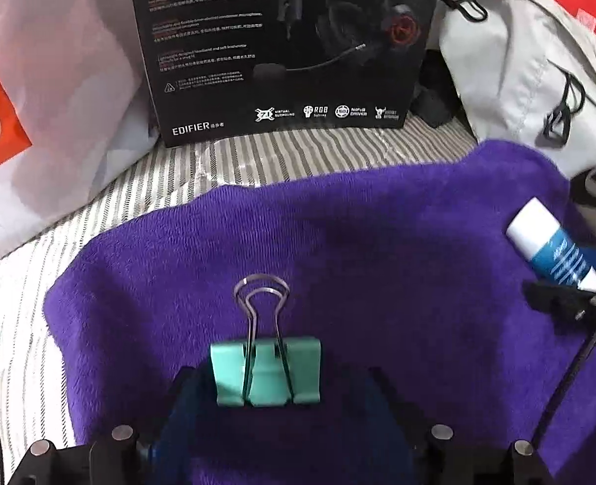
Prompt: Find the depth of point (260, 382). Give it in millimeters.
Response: ~104mm

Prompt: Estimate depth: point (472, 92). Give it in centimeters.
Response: ~23.1cm

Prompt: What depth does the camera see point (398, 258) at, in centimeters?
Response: ~15.7cm

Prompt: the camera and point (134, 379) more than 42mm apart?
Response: Yes

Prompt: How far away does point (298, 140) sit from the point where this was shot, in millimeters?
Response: ~232mm

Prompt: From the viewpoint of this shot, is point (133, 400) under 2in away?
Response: No

